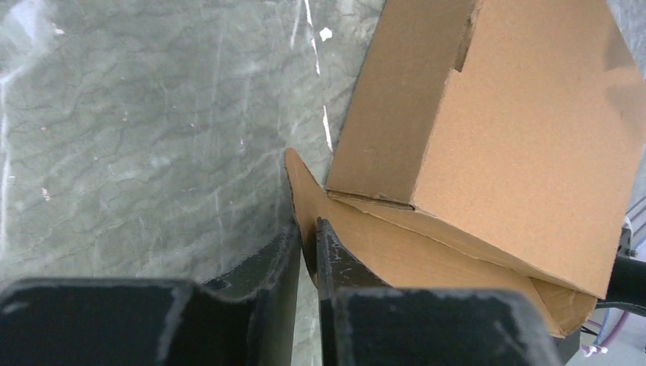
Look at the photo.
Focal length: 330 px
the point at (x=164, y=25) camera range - 13.2 cm
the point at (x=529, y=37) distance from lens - 16.7 cm
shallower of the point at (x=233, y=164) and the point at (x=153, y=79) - The point at (x=153, y=79)
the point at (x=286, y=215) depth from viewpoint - 17.2 cm
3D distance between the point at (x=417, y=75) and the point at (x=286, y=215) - 9.3 cm
